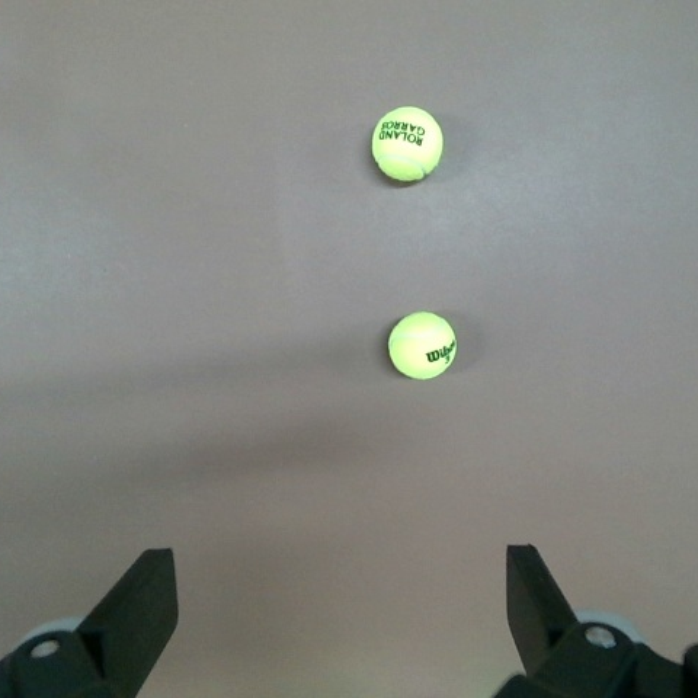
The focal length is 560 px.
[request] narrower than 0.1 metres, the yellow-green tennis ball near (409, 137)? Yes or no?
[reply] yes
